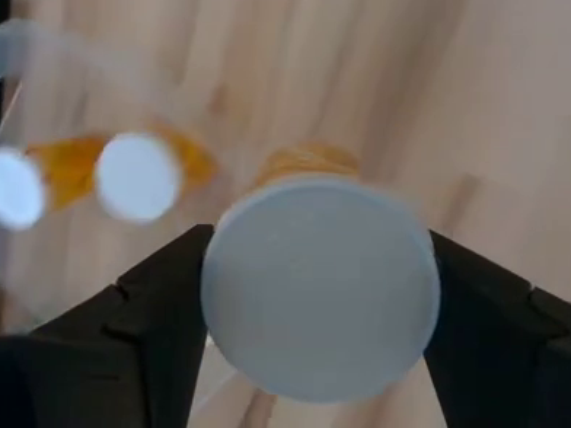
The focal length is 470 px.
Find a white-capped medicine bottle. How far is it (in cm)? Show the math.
Pixel: (321, 287)
Edges: (229, 209), (417, 360)
Apparent size = √((417 - 229)² + (360 - 209)²) = 241 px
Actual size ≈ 4.3 cm
Distance = focal length × actual size / apparent size = 470 × 4.3 / 241 = 8.4 cm
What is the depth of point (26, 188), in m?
0.251
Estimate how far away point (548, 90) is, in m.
0.235
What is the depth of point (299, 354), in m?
0.084
